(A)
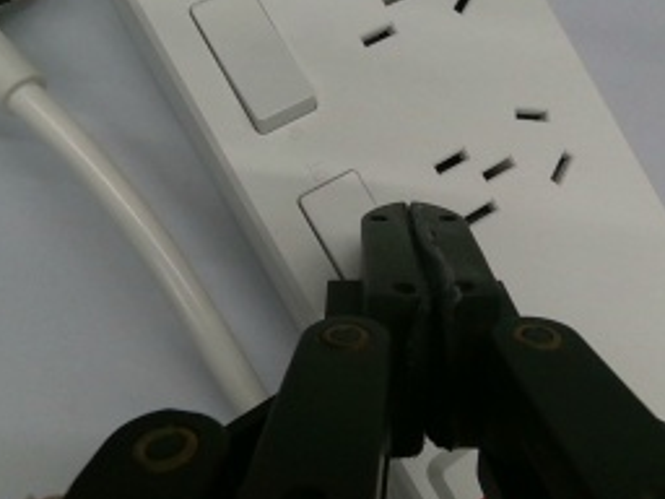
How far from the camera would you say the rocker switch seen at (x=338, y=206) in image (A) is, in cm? 11.4 cm
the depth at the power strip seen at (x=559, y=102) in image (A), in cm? 12.6 cm
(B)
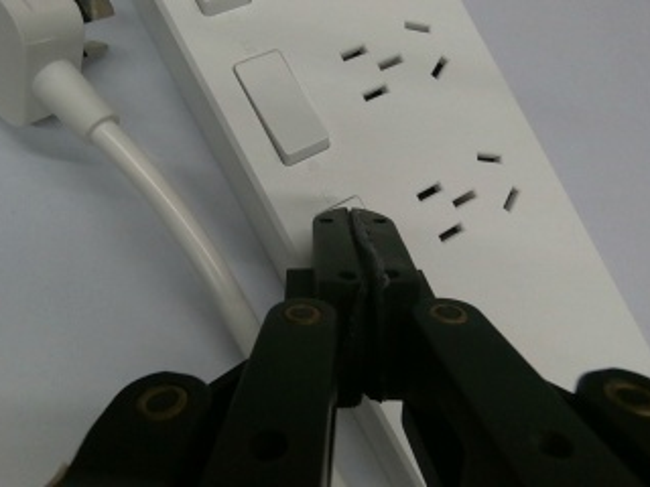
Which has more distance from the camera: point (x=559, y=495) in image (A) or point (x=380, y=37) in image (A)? point (x=380, y=37) in image (A)
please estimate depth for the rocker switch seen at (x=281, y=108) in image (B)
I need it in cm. 11.4 cm
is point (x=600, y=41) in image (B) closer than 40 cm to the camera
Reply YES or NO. YES
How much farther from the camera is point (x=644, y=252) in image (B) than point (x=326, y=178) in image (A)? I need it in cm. 5.6 cm
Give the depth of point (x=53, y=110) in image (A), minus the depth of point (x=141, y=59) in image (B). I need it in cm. -2.2 cm
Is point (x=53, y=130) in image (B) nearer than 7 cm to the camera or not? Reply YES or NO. NO
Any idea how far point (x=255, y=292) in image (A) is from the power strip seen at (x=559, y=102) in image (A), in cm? 8.3 cm
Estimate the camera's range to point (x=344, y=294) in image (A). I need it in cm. 8.7 cm
